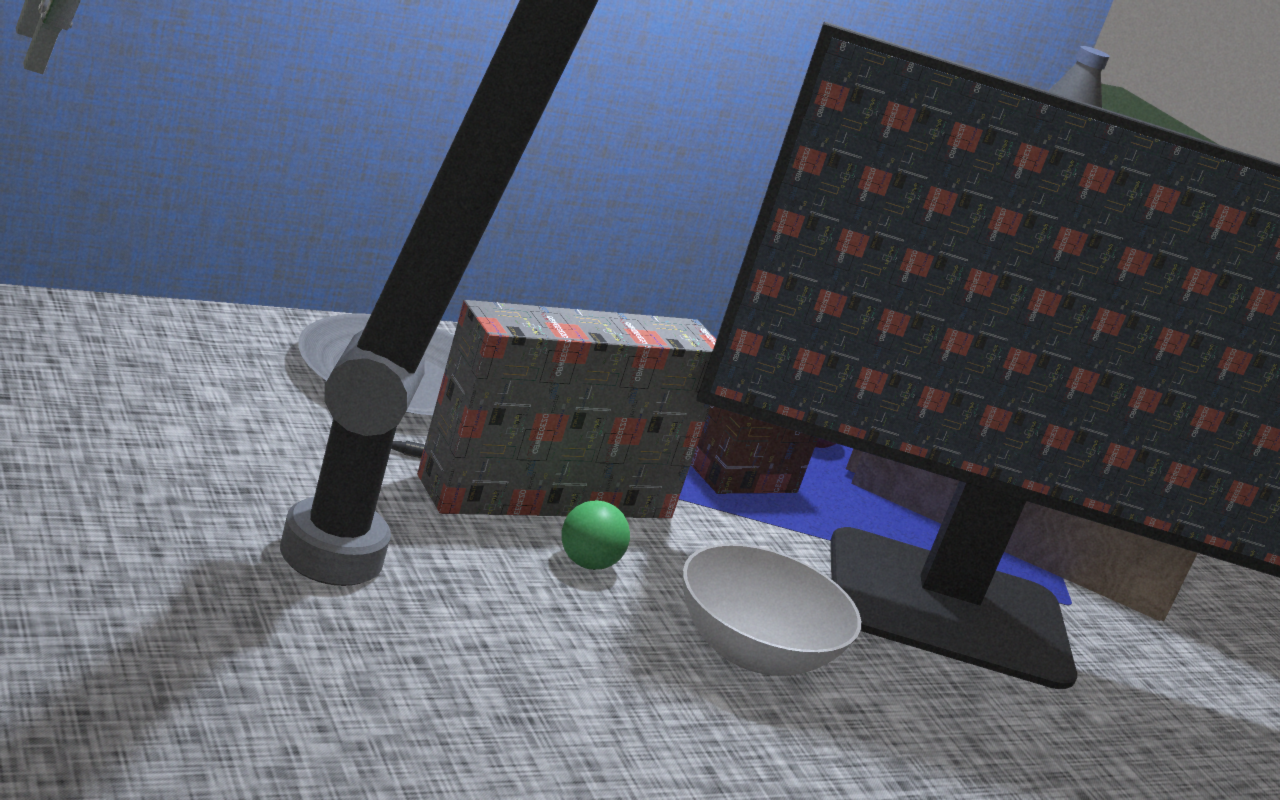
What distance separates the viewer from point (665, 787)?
1.226m

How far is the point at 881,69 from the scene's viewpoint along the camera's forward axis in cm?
137.8

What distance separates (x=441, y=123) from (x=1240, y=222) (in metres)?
0.936

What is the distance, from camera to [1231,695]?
1.584 metres

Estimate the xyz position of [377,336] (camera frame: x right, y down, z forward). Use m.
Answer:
(-0.188, -0.045, 1.260)

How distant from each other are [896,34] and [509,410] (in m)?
0.968

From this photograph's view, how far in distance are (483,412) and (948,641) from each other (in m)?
0.441

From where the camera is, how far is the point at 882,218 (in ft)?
4.683

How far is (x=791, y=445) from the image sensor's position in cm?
165.7

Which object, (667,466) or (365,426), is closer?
(365,426)

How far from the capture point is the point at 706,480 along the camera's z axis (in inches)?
65.25

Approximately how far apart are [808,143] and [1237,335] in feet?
1.270

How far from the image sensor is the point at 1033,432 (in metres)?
1.492

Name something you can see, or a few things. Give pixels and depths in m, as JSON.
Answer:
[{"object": "monitor", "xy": [1011, 332], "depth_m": 1.458}, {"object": "box", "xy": [565, 411], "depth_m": 1.466}]

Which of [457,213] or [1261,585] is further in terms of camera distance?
[1261,585]

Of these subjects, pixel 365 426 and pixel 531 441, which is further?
pixel 531 441

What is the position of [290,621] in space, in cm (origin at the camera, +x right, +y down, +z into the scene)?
(-25.2, 16.0, 127.3)

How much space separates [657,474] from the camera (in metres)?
1.542
